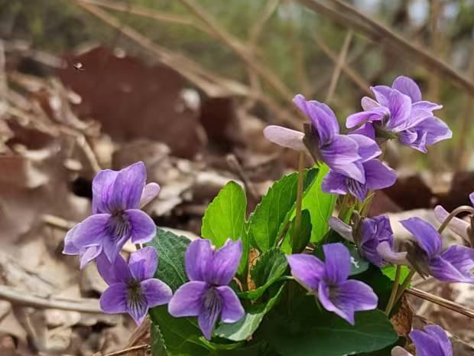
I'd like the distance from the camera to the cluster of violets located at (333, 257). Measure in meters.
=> 0.234
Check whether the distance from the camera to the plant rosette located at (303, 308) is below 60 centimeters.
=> Yes
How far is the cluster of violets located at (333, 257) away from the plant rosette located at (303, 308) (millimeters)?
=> 28
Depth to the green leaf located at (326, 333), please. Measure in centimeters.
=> 25.0
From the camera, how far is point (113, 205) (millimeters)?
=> 243
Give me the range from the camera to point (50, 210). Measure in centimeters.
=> 43.0
